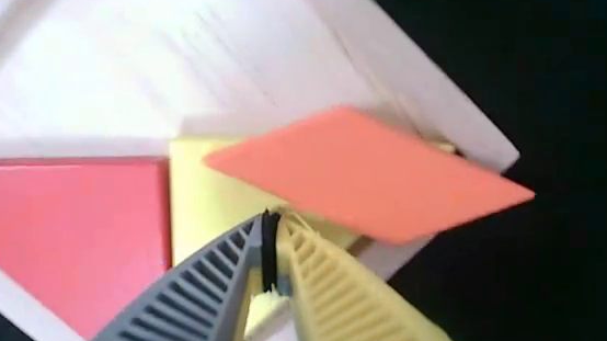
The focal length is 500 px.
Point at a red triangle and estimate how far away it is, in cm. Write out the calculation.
Position in the image: (56, 238)
Endpoints: (62, 164), (65, 322)
Size in the image = sqrt((65 - 62)^2 + (322 - 164)^2) = 158 px
Real size: about 4.3 cm
Distance = focal length * real size / size in the image = 500 * 4.3 / 158 = 13.6 cm
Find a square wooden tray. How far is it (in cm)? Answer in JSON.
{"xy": [394, 61], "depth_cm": 12.0}
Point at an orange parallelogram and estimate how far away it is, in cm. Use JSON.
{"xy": [367, 177], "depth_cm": 12.4}
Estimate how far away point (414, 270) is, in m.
0.134
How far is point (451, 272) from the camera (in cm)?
13.3
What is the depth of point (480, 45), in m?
0.122
